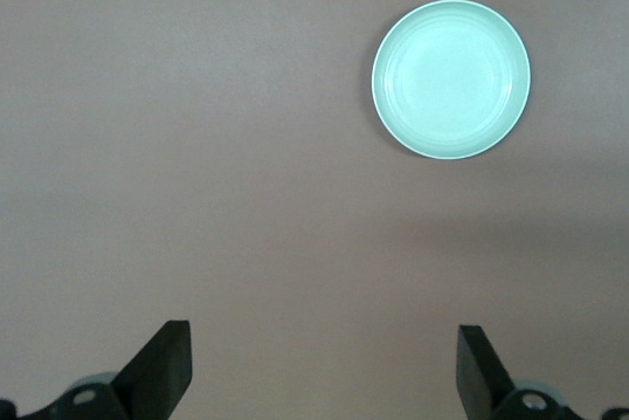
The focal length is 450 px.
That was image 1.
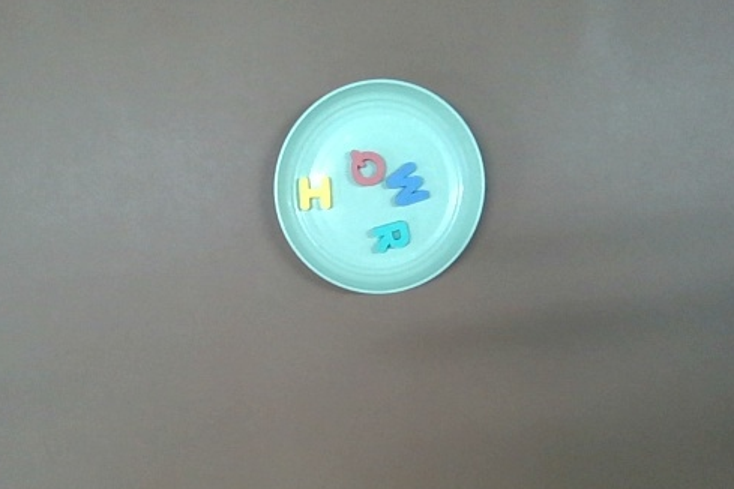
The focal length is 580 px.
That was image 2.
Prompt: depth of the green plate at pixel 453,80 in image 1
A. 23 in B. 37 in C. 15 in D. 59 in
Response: A

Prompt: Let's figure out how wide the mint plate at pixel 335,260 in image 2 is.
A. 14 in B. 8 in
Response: B

